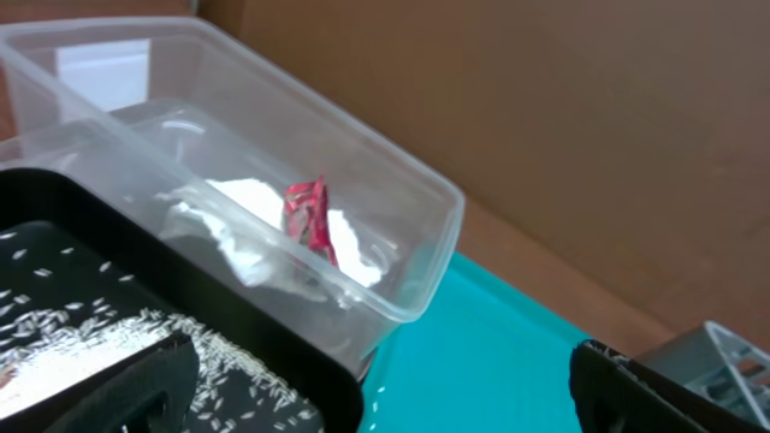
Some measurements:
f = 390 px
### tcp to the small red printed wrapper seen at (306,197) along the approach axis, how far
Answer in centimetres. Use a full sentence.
The forward offset of the small red printed wrapper seen at (306,197) from the gripper's fingertips along the tool axis is 23.0 cm.

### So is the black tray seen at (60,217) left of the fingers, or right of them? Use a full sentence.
With respect to the fingers, the black tray seen at (60,217) is located on the left.

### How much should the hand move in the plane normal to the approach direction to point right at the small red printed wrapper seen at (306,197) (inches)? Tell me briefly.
Go 2.6 in to the left and 2.2 in down.

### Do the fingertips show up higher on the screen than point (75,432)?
Yes.

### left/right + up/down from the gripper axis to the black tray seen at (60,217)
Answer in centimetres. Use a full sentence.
It's 22.5 cm to the left and 4.5 cm down in the gripper's frame.

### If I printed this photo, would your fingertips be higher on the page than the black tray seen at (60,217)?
No.

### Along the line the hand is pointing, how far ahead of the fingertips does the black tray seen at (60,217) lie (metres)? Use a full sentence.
The forward distance from the fingertips along the gripper's pointing direction to the black tray seen at (60,217) is 0.169 m.

